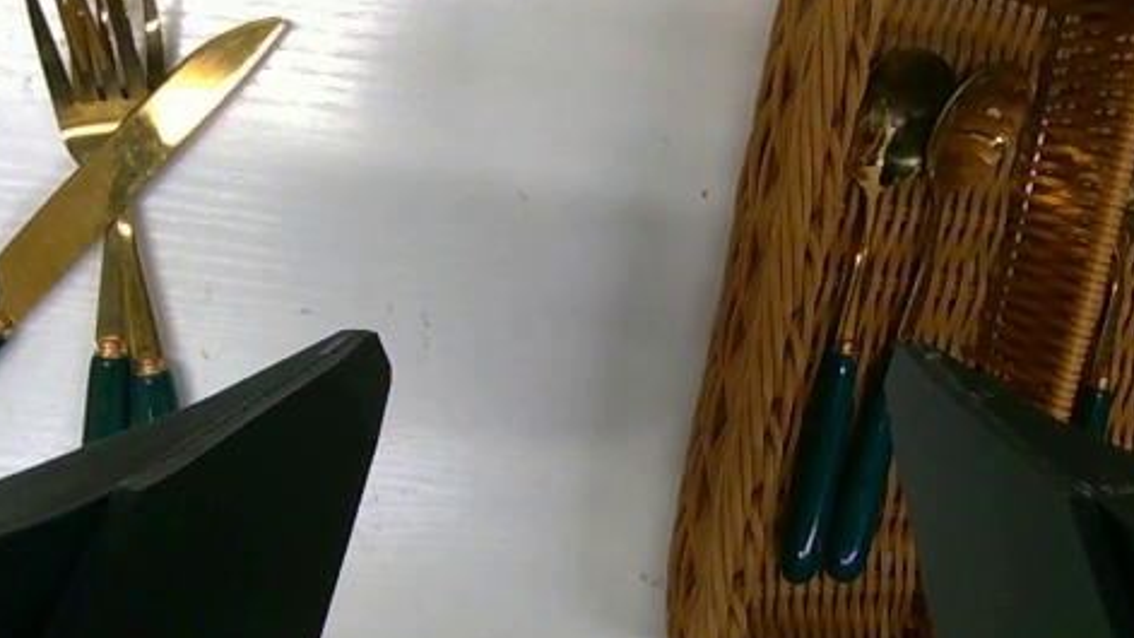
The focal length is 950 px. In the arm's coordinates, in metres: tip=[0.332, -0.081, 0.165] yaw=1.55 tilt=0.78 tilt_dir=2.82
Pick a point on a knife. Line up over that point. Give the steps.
Knife: pixel (107, 181)
Going straight down, the gripper lands at: (511, 237)
Gap right in the image ≈ -0.111 m
Gap up in the image ≈ 0.019 m
Image right, in the arm's axes = (cos(yaw), sin(yaw)) = (cos(1.55), sin(1.55)) = (0.021, 1.000)
Image up, in the arm's axes = (-sin(yaw), cos(yaw)) = (-1.000, 0.021)
Move = gap right · image right + gap up · image up = -0.111 · (0.021, 1.000) + 0.019 · (-1.000, 0.021) = (-0.021, -0.111) m
Goal = tip + move = (0.332, -0.081) + (-0.021, -0.111) = (0.311, -0.192) m
Distance to move = √((-0.021)² + (-0.111)²) = 0.113 m
Lined up before moving (within 0.02 m)? 0.113 ≥ 0.02, so no
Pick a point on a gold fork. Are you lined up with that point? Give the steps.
Gold fork: pixel (102, 80)
Going straight down, the gripper lands at: (511, 237)
Gap right in the image ≈ -0.110 m
Gap up in the image ≈ 0.047 m
Image right, in the arm's axes = (cos(yaw), sin(yaw)) = (cos(1.55), sin(1.55)) = (0.021, 1.000)
Image up, in the arm's axes = (-sin(yaw), cos(yaw)) = (-1.000, 0.021)
Move = gap right · image right + gap up · image up = -0.110 · (0.021, 1.000) + 0.047 · (-1.000, 0.021) = (-0.049, -0.109) m
Goal = tip + move = (0.332, -0.081) + (-0.049, -0.109) = (0.283, -0.190) m
Distance to move = √((-0.049)² + (-0.109)²) = 0.120 m
Lined up (within 0.02 m)? 0.120 ≥ 0.02, so no
